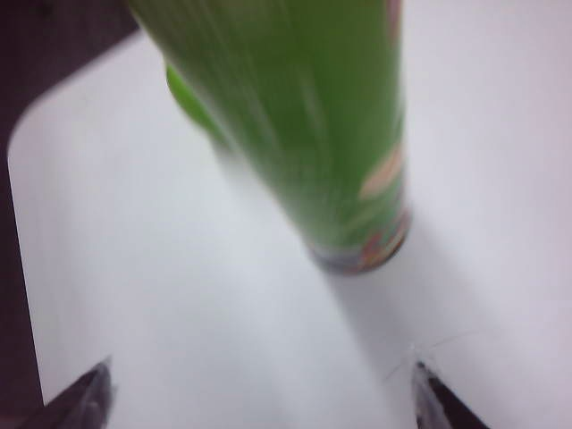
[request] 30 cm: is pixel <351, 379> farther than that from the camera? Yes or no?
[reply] no
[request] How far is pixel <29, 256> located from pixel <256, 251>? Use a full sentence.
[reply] The vector from pixel <29, 256> to pixel <256, 251> has a length of 18.7 cm.
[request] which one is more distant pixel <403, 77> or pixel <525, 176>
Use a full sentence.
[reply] Of pixel <403, 77> and pixel <525, 176>, the more distant from the viewpoint is pixel <403, 77>.
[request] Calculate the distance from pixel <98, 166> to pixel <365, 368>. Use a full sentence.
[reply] The vector from pixel <98, 166> to pixel <365, 368> has a length of 25.6 cm.
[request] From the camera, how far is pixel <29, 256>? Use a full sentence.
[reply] Pixel <29, 256> sits 31.7 cm from the camera.
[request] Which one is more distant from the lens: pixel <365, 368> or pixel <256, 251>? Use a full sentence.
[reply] Given pixel <365, 368> and pixel <256, 251>, the farther one from the lens is pixel <256, 251>.
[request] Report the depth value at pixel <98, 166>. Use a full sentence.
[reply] Pixel <98, 166> is at a depth of 33.2 cm.
